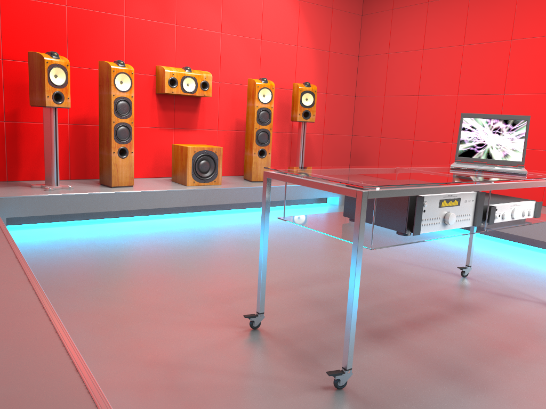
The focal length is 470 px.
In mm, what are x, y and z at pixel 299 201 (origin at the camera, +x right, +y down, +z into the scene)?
(286, -32, 5129)

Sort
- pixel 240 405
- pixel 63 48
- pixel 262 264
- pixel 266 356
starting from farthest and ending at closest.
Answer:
pixel 63 48 → pixel 262 264 → pixel 266 356 → pixel 240 405

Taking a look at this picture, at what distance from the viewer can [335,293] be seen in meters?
2.49

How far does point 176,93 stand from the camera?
4490mm

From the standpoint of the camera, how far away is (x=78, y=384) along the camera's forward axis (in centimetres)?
109

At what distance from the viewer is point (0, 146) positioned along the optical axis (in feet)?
12.9

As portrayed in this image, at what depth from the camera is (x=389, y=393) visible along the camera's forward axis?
158 cm

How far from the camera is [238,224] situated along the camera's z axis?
400 centimetres

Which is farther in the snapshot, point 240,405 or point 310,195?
point 310,195

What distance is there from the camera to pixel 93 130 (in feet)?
14.2

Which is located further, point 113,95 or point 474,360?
point 113,95

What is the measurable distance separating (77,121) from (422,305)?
11.0 ft

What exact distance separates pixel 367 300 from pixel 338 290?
0.18 meters

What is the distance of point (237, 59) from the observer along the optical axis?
199 inches

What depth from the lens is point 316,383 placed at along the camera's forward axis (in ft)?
5.30

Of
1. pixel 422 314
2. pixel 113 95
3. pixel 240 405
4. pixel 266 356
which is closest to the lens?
pixel 240 405

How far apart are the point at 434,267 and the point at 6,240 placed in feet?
8.09

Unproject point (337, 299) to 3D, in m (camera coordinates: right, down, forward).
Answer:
(0.33, 0.48, 2.41)

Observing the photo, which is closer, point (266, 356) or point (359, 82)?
point (266, 356)

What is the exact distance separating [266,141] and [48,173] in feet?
6.73

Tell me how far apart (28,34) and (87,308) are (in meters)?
2.85

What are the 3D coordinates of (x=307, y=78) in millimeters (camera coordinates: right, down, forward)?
(417, -1511, 5641)

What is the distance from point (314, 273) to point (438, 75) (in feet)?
10.9
